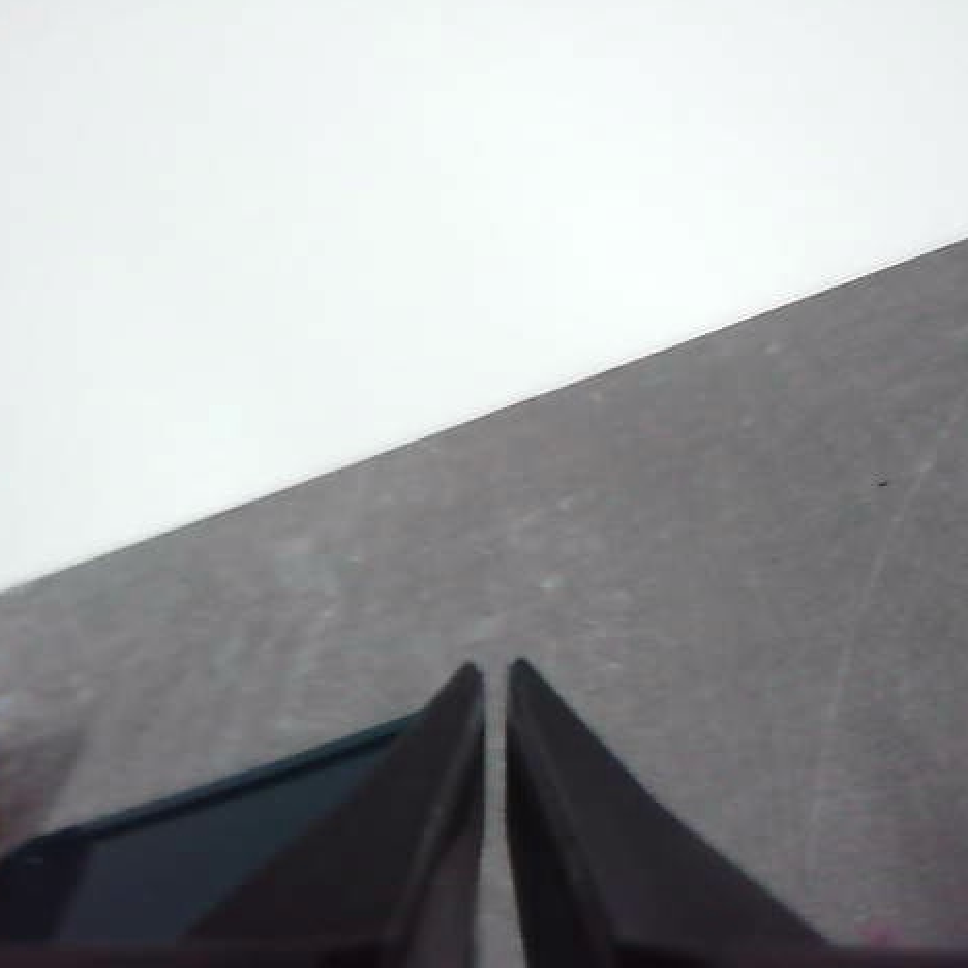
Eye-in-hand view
how far do my fingers have to go to hit the plate near column 154, row 869, each way
Left: 0.159 metres, down: 0.265 metres and forward: 0.240 metres
